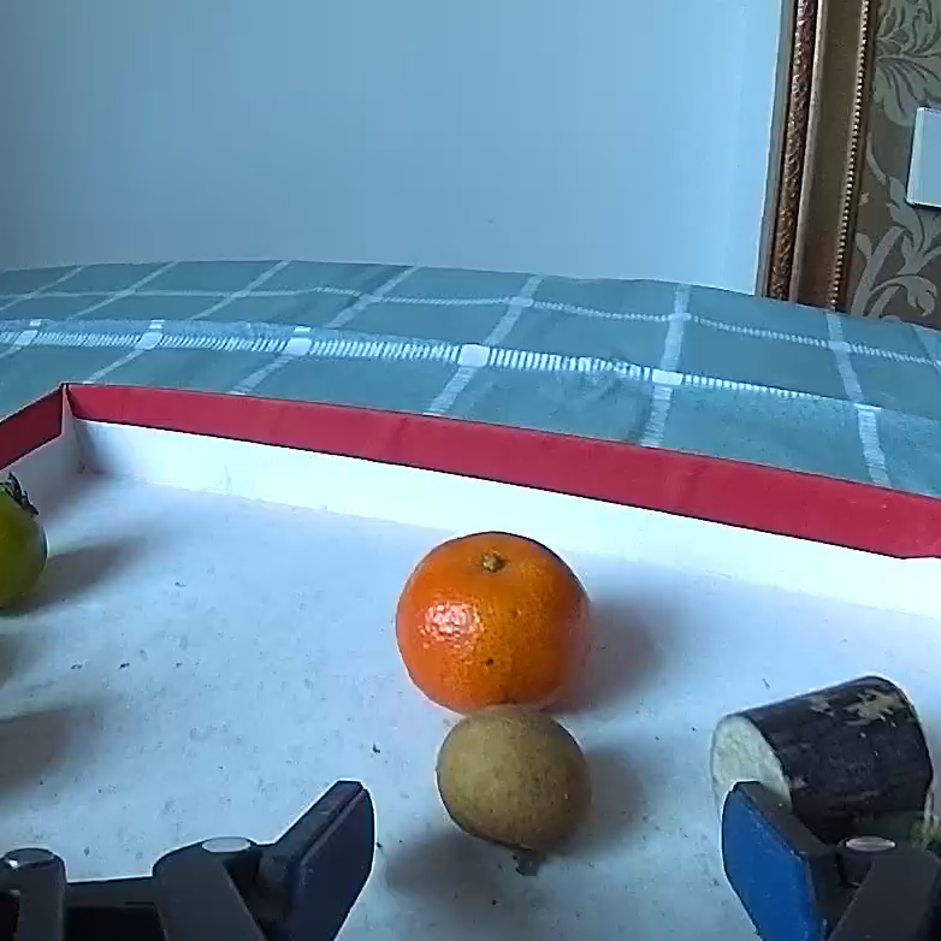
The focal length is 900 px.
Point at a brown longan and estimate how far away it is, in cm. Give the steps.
Location: (513, 775)
Opposite edges: (436, 771), (591, 787)
Apparent size = √((591 - 436)² + (787 - 771)²) = 156 px
Real size ≈ 2.9 cm
Distance from the camera = focal length × real size / apparent size = 900 × 2.9 / 156 = 16.7 cm
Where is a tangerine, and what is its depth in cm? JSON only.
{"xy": [492, 619], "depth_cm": 18.7}
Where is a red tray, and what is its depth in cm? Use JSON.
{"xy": [509, 453], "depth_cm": 25.8}
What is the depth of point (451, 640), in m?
0.19
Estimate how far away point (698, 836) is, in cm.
17.8
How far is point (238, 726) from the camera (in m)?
0.20
